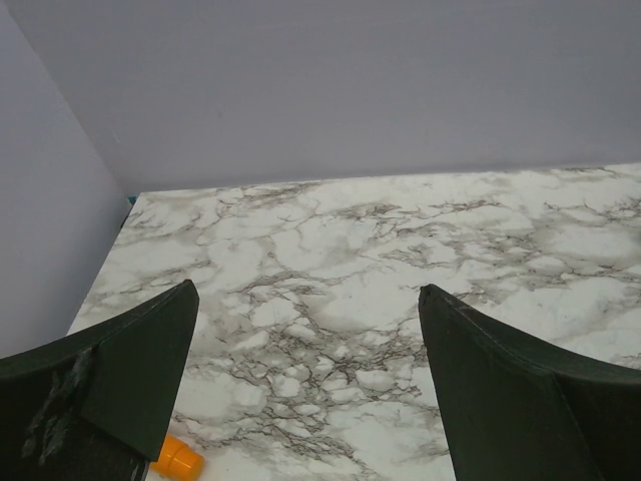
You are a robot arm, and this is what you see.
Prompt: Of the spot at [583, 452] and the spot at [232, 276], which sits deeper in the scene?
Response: spot at [232, 276]

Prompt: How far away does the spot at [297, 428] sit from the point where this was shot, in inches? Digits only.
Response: 15.2

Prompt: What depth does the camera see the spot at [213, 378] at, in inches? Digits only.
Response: 17.0

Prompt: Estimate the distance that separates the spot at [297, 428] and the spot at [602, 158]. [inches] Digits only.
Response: 23.6

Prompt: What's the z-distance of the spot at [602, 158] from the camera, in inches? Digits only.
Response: 23.8

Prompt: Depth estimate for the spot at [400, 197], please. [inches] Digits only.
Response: 23.6

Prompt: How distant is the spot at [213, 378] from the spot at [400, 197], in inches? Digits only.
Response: 14.4

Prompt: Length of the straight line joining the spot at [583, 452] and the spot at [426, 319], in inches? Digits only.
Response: 3.2

